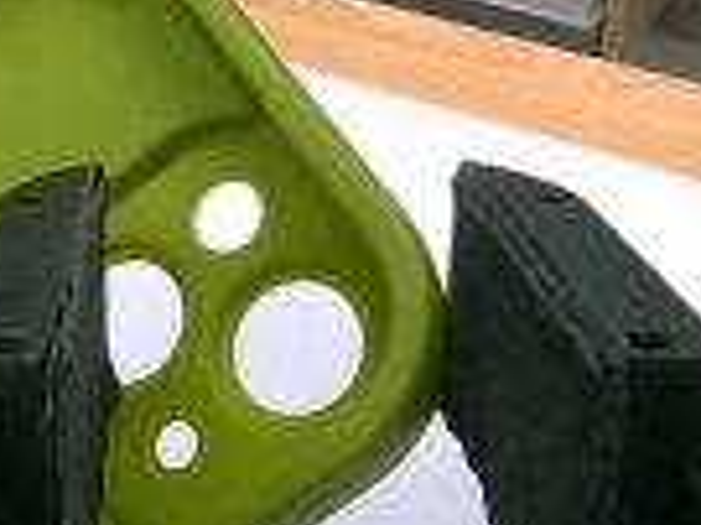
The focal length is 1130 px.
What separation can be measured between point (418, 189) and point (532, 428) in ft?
1.096

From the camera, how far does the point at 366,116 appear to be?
45.0cm

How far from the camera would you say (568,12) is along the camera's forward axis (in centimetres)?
160.0

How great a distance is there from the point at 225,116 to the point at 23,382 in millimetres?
43

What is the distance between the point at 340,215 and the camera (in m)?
0.096

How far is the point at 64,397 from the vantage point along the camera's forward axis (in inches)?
2.75

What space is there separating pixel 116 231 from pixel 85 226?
0.021 m

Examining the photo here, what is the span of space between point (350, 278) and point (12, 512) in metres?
0.040

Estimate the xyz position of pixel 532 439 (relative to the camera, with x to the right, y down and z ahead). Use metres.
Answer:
(0.012, 0.012, 0.081)

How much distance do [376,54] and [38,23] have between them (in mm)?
426

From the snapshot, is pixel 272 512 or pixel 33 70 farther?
pixel 33 70

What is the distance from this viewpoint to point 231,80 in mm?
100

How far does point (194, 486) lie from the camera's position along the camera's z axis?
0.319 ft

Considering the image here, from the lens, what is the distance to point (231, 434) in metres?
0.096

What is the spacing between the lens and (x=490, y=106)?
491mm

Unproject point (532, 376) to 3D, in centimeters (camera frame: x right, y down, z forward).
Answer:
(1.2, 0.8, 8.0)

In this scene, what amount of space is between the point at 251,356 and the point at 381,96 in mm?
152

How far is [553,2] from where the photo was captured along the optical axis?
159.9 centimetres

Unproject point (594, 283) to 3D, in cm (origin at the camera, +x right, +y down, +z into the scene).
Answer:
(1.6, 0.1, 7.8)
